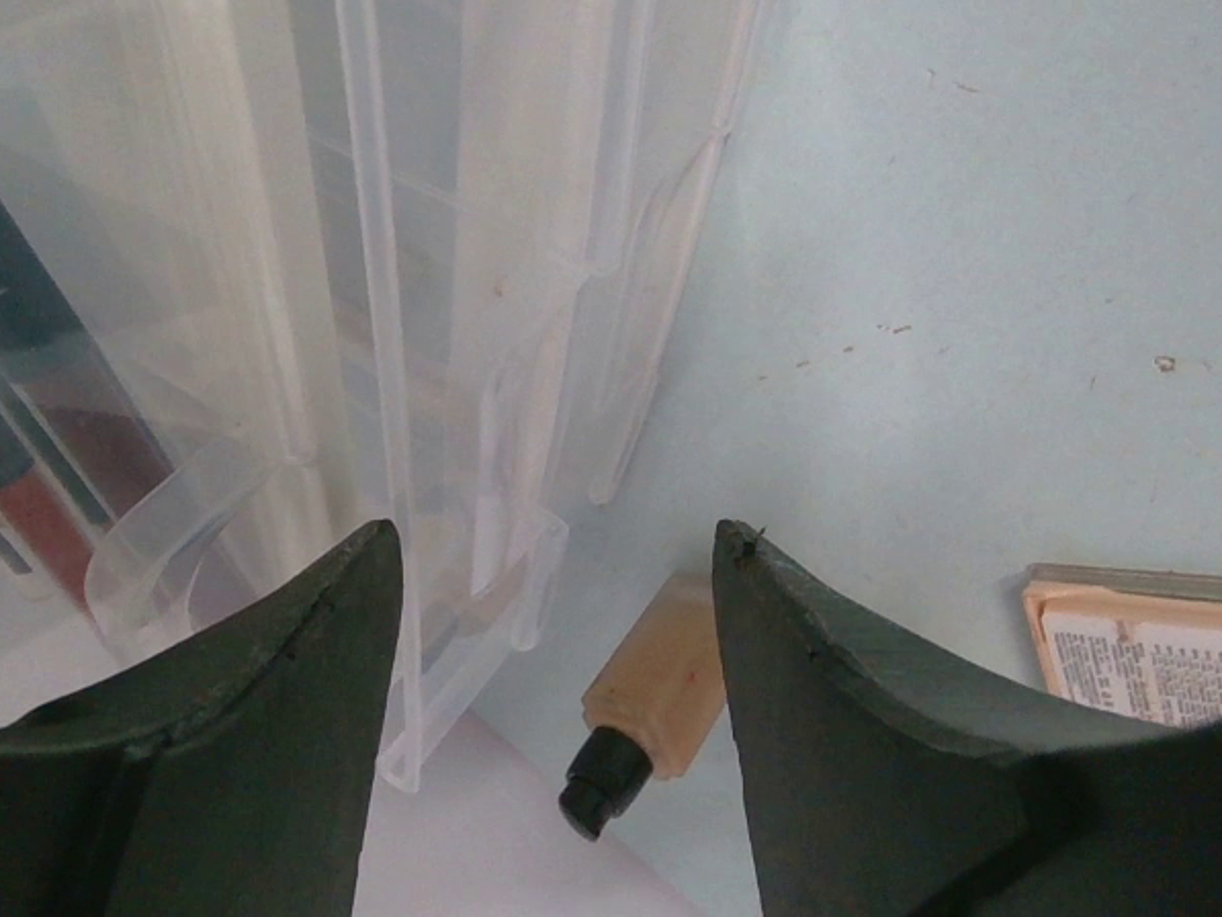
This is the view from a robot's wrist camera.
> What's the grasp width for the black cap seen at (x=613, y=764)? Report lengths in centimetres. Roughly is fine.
3
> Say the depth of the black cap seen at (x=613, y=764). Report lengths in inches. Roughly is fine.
11
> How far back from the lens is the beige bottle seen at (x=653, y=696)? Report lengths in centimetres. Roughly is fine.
29
